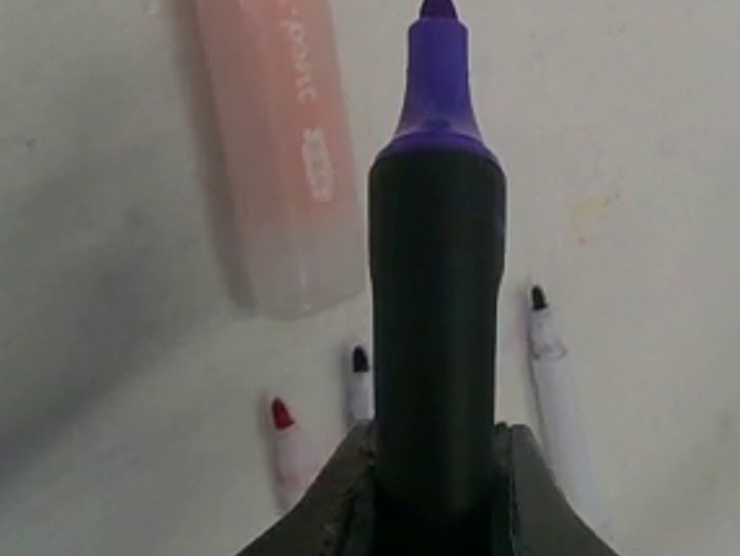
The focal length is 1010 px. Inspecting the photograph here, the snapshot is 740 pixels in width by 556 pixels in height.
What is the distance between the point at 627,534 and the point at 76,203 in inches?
7.28

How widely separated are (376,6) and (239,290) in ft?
0.201

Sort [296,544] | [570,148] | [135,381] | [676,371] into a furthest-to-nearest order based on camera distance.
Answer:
[676,371], [570,148], [135,381], [296,544]

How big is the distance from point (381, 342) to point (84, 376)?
72mm

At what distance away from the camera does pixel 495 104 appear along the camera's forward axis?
0.222 m

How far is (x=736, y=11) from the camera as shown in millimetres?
279

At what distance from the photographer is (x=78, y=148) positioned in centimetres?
16.4

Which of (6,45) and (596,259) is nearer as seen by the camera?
(6,45)

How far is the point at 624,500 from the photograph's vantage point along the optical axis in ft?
0.906

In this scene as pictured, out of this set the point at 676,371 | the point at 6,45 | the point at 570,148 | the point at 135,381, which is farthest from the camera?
the point at 676,371

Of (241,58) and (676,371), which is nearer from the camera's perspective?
(241,58)

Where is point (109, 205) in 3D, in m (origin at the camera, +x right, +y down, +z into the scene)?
(-0.041, -0.012, 0.169)

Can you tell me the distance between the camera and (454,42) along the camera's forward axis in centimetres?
12.6

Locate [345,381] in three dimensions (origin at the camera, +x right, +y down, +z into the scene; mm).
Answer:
(-4, 21, 205)

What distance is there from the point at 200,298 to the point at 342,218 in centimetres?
2.8

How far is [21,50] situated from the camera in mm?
157

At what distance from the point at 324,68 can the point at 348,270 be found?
3.7 centimetres

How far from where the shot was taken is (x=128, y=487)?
0.178 meters

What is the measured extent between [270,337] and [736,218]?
166 millimetres

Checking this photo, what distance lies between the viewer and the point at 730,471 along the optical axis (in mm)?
314

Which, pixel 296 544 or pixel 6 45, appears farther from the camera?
pixel 6 45

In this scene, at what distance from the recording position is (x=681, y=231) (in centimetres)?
27.6

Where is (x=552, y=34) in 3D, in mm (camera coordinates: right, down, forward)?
(42, -57, 231)
